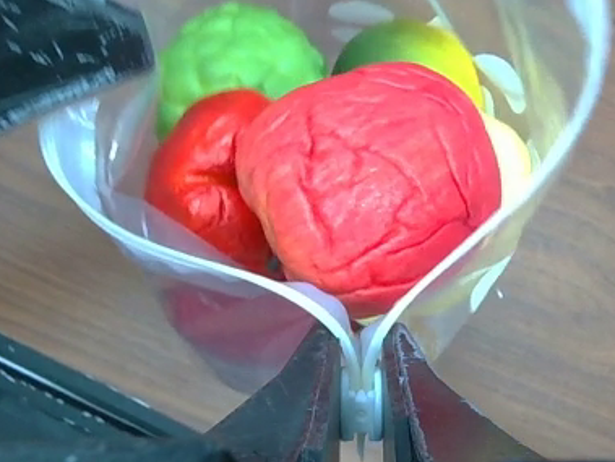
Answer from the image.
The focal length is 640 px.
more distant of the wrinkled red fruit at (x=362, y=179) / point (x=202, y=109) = point (x=202, y=109)
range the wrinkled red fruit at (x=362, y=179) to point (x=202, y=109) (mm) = 61
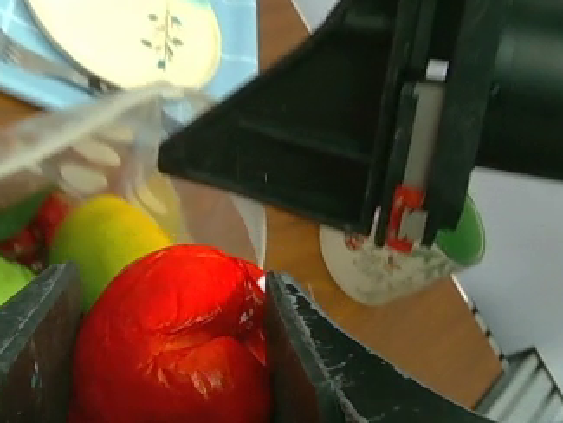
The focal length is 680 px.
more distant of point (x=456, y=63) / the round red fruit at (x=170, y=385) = point (x=456, y=63)
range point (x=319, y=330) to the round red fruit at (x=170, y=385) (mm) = 30
